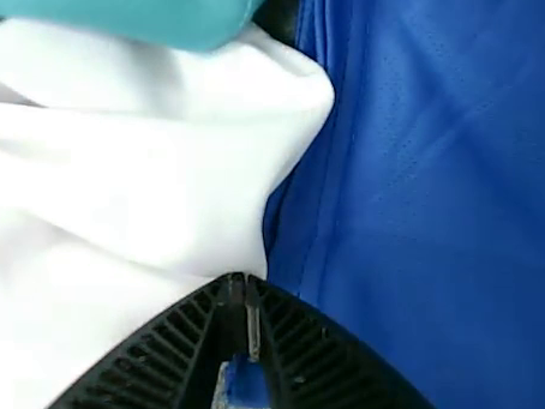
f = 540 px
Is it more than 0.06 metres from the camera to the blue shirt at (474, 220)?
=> yes
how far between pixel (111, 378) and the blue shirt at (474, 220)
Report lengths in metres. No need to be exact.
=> about 0.10 metres
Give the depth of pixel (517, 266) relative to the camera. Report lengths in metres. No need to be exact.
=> about 0.14 metres
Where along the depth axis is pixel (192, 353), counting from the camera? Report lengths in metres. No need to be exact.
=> about 0.10 metres
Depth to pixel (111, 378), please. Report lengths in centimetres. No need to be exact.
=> about 9 centimetres
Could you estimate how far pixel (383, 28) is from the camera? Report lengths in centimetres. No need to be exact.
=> about 14 centimetres
